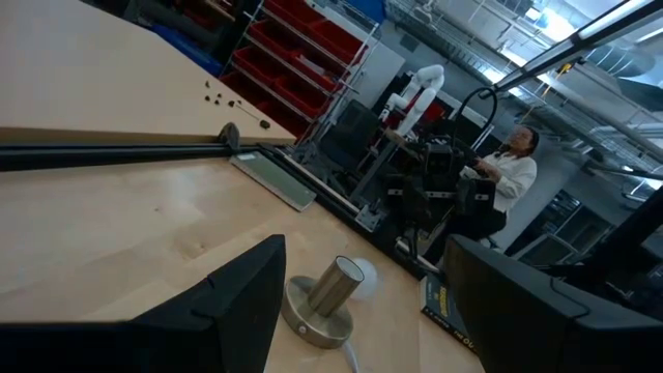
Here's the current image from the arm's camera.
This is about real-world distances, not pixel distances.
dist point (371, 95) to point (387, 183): 4.189 m
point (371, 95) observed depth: 4.563 m
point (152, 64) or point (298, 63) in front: Point (152, 64)
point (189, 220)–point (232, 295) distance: 0.370 m
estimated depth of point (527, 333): 0.068 m
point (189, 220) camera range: 0.402 m
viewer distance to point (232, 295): 0.065 m
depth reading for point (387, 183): 0.592 m
